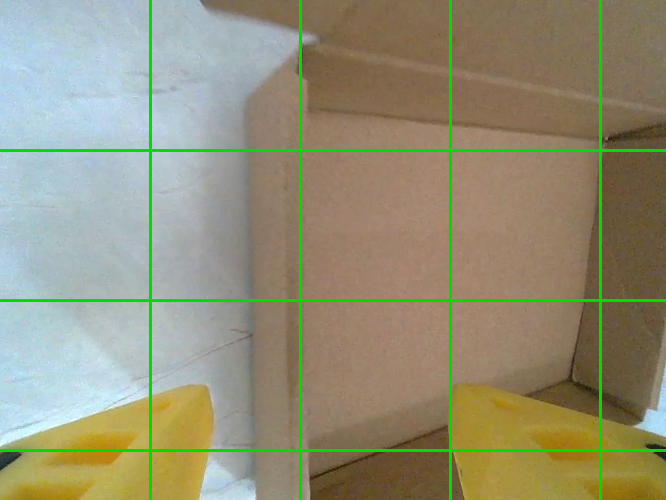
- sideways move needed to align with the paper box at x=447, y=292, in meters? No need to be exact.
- 0.05 m to the right
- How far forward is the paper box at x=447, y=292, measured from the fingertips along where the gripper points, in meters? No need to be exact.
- about 0.08 m
